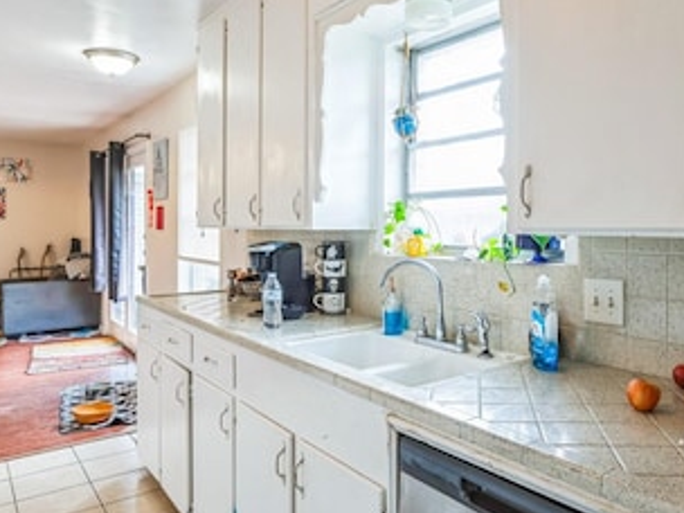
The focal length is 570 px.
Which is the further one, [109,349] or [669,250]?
[109,349]

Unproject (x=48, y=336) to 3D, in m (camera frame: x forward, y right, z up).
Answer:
(7.07, -3.09, -0.82)

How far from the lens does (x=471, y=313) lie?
6.11 feet

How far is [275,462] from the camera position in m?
1.83

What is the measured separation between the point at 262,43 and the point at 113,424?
272 cm

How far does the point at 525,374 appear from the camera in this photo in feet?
4.65

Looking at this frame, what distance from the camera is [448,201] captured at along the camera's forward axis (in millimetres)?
2170

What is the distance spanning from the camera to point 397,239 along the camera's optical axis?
224 centimetres

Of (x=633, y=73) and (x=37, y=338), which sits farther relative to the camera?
(x=37, y=338)

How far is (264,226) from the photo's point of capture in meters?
2.60

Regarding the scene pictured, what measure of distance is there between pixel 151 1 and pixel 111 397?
2.84m

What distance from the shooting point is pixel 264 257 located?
8.66 feet

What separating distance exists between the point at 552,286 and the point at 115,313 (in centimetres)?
584

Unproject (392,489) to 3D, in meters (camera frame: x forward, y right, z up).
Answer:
(1.35, 0.13, -0.52)

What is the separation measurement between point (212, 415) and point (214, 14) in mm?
1920

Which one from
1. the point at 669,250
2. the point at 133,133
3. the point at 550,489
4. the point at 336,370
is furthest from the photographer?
the point at 133,133

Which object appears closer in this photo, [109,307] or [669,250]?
[669,250]

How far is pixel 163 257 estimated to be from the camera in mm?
5137

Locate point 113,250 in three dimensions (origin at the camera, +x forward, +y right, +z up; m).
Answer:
(6.17, -2.15, 0.10)

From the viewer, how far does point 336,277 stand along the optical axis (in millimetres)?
2501

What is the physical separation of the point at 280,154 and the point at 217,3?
38.6 inches

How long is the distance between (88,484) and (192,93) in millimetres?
2608

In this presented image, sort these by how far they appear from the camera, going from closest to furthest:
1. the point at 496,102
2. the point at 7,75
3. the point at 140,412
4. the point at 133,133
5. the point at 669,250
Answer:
1. the point at 669,250
2. the point at 496,102
3. the point at 140,412
4. the point at 7,75
5. the point at 133,133
